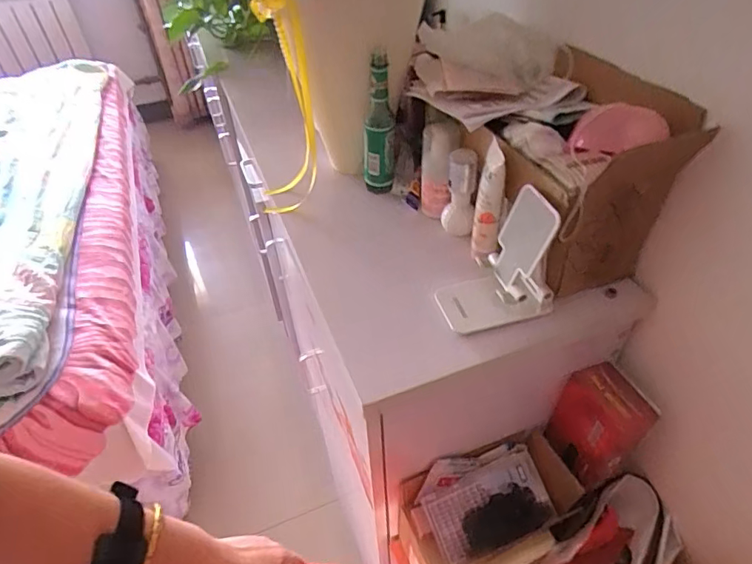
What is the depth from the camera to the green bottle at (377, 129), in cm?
63.2
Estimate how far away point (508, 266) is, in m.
0.433
